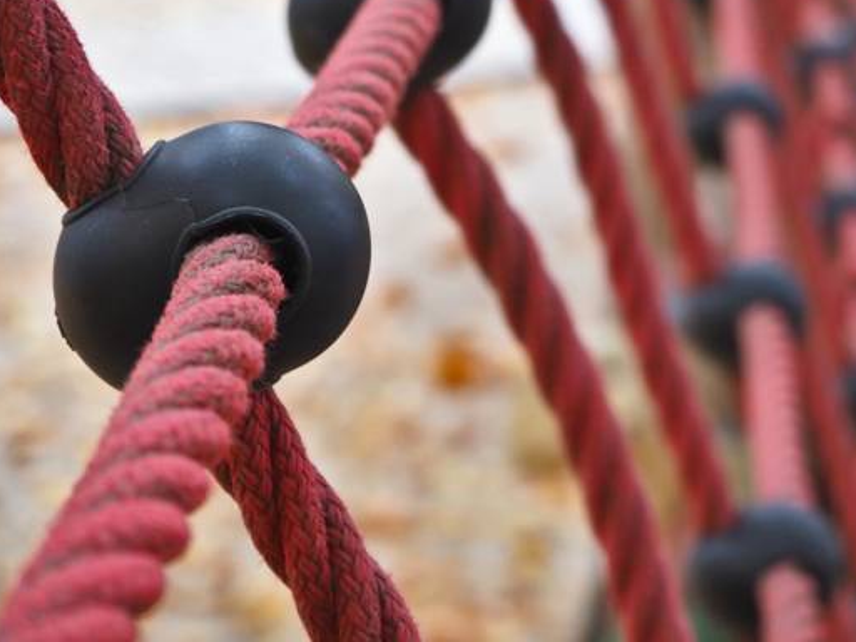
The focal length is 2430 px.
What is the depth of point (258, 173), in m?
0.45
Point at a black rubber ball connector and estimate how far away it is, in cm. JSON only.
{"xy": [204, 206], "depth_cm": 45.1}
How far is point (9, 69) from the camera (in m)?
0.46
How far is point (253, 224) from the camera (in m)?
0.46
